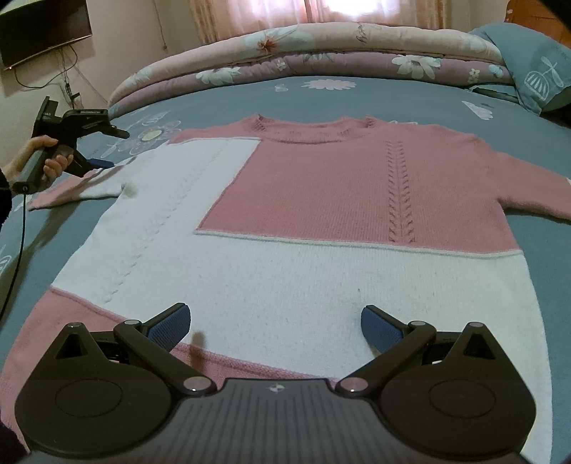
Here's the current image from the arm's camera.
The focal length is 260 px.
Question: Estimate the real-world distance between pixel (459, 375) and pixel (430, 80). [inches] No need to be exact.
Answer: Approximately 37 inches.

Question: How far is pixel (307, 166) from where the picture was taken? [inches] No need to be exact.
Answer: I'd estimate 11 inches.

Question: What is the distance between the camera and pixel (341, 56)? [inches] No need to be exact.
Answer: 28 inches, roughly.

